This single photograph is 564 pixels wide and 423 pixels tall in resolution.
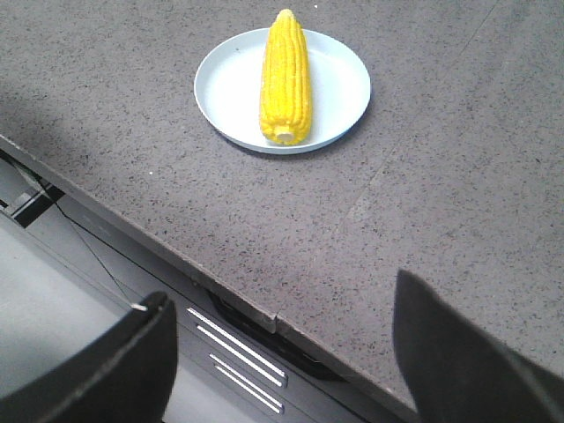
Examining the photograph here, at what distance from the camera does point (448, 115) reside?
458mm

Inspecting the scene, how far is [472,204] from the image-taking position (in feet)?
1.299

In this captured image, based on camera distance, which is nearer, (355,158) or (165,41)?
(355,158)

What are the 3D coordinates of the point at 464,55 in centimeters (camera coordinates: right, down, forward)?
(21.8, -17.1, 51.3)

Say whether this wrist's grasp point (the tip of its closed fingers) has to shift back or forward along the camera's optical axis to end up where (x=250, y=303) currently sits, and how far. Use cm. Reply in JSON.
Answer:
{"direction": "forward", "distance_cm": 22.4}

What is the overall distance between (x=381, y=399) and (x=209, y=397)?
2.831 feet

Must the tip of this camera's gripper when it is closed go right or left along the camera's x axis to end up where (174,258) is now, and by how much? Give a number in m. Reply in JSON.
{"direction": "left", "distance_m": 0.093}

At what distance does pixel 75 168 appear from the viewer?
0.413 metres

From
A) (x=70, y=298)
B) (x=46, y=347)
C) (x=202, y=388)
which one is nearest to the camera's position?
(x=202, y=388)

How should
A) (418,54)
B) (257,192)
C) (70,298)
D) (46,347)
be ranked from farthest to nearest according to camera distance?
(70,298)
(46,347)
(418,54)
(257,192)

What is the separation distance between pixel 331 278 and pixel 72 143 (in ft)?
0.934

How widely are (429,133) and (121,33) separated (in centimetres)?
37.8

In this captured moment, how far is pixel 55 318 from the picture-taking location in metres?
1.204

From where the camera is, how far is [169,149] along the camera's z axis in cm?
42.8

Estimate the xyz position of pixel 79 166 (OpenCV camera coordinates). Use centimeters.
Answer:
(-18.9, -3.2, 41.4)

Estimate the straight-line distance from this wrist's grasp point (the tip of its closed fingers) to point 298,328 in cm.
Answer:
22.2

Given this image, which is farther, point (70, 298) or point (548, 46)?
point (70, 298)

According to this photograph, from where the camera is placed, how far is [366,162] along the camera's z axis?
421mm

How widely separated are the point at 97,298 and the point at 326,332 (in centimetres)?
107.7

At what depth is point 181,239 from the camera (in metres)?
0.372

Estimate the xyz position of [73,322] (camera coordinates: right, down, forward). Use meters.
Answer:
(-0.563, 0.331, 1.199)

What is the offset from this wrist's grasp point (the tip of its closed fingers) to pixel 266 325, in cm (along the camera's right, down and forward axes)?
(-1.3, 6.9, 23.7)

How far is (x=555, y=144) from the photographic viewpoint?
436 mm

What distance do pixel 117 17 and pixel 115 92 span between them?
13.8cm

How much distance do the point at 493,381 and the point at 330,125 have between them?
1.263ft

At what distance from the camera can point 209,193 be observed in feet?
1.309

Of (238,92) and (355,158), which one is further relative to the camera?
(238,92)
